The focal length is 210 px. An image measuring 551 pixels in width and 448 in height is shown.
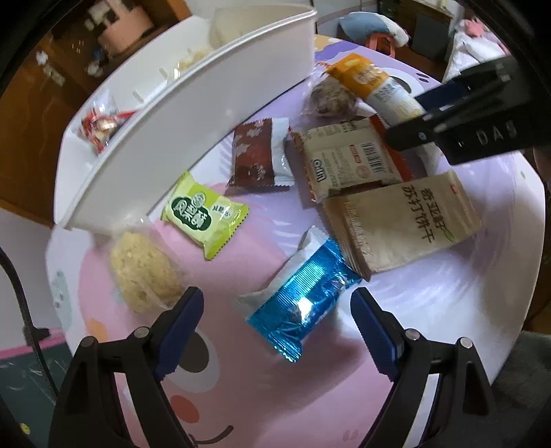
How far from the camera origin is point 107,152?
10.8 cm

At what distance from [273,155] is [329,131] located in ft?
0.165

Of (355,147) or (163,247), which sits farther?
(163,247)

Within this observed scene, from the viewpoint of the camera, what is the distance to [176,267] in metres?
0.168

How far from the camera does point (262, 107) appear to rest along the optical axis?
0.632 ft

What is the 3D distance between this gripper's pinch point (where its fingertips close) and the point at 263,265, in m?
0.028

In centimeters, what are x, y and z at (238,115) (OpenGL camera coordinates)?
(-3.4, 11.3, -17.9)

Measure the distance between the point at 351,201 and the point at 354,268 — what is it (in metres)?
0.047

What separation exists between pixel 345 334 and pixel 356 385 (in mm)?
45

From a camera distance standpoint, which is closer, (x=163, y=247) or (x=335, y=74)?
(x=335, y=74)

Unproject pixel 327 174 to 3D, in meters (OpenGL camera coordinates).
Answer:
(0.039, 0.043, -0.147)

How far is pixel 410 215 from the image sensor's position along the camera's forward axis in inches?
4.99

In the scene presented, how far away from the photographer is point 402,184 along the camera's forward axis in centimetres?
13.5

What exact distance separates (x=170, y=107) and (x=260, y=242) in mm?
124

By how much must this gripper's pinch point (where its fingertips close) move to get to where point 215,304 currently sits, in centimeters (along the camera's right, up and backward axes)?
(-4.5, -2.0, -2.4)

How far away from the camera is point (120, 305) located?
0.175 m

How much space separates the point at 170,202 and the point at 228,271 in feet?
0.255

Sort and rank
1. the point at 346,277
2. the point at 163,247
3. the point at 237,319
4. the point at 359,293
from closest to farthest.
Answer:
the point at 359,293 → the point at 346,277 → the point at 237,319 → the point at 163,247

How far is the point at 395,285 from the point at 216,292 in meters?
0.134

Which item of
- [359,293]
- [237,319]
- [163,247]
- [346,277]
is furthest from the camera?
[163,247]

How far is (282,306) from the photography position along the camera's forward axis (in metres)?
0.115

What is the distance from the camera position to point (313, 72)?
193mm

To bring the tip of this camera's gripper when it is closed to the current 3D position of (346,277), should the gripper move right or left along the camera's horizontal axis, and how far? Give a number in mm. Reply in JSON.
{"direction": "right", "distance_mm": 47}

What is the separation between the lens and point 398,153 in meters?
0.141

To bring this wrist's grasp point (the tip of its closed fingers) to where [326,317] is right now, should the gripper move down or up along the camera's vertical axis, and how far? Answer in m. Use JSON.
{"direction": "down", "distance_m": 0.023}

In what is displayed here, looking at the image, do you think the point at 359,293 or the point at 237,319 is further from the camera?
the point at 237,319

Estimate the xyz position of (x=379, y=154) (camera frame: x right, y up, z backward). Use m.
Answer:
(0.083, 0.062, -0.143)
